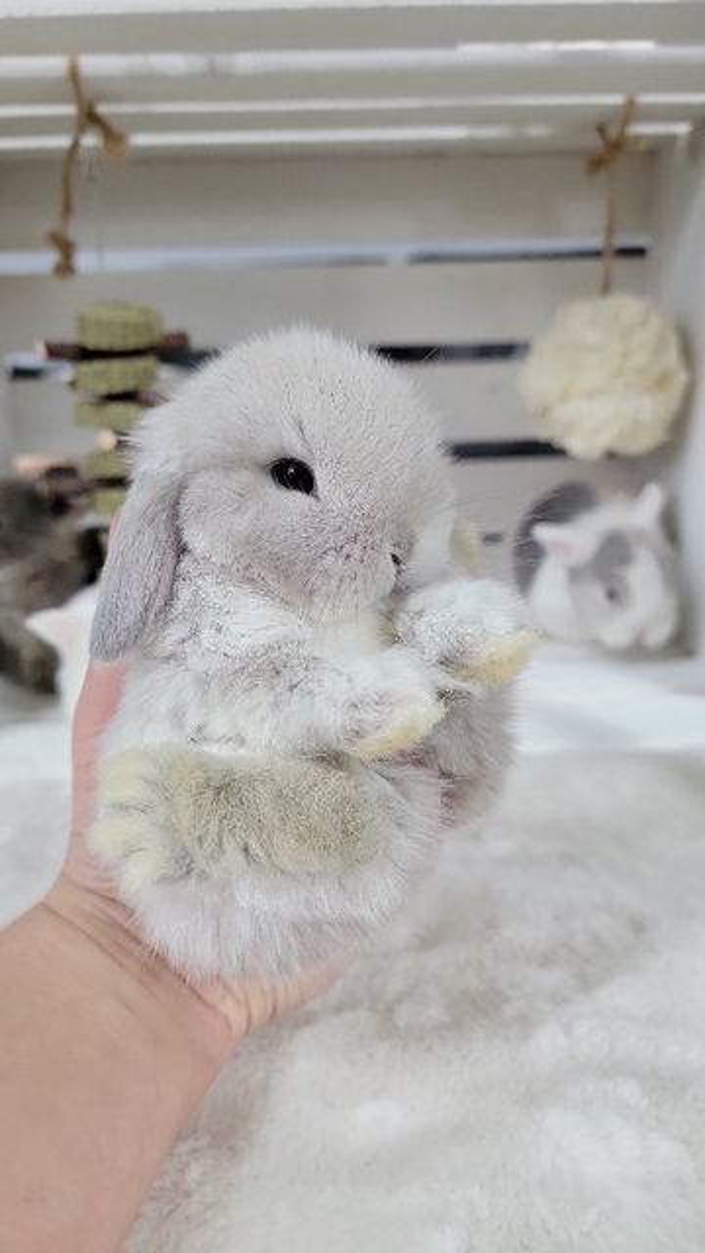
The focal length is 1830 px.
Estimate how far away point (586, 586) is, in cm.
76.9
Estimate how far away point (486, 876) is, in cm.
61.1
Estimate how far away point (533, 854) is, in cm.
62.6
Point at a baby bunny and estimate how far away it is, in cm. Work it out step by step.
Location: (290, 660)
Edges: (267, 972), (314, 337)
Size in pixels = sqrt((314 - 267)^2 + (972 - 337)^2) = 637 px
Physical size: about 15.0 cm
Distance = focal length * physical size / size in pixels = 1830 * 15.0 / 637 = 43.1 cm
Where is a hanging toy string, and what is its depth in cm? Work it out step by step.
Location: (69, 167)
Edges: (59, 277), (77, 59)
Size in pixels = sqrt((77 - 59)^2 + (277 - 59)^2) = 219 px
Physical size: about 8.8 cm
Distance = focal length * physical size / size in pixels = 1830 * 8.8 / 219 = 73.5 cm
